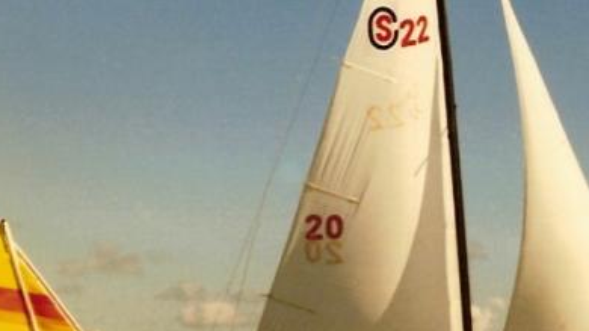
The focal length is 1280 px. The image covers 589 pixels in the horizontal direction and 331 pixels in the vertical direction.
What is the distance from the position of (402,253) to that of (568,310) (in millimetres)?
3432

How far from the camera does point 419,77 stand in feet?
86.2

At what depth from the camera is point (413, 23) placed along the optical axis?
2614 centimetres

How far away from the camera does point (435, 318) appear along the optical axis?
25641mm

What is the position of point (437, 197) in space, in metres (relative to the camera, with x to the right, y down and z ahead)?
(2.87, 0.64, 26.02)

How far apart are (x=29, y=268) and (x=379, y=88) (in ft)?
26.3

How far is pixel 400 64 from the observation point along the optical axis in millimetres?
26184

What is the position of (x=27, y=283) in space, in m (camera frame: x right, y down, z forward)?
(-4.83, 2.13, 23.02)

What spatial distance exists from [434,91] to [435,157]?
1.36 meters

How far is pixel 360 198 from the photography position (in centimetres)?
2605

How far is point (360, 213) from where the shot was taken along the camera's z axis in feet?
85.4

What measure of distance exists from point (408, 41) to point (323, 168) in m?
3.07

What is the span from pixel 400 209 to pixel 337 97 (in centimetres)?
259

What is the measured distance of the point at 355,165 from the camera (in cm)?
2611

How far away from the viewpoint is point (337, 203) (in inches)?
1028

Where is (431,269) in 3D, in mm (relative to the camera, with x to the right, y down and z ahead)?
(2724, 2082, 25767)

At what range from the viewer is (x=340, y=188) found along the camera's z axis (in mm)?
26098

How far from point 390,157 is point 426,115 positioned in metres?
1.14
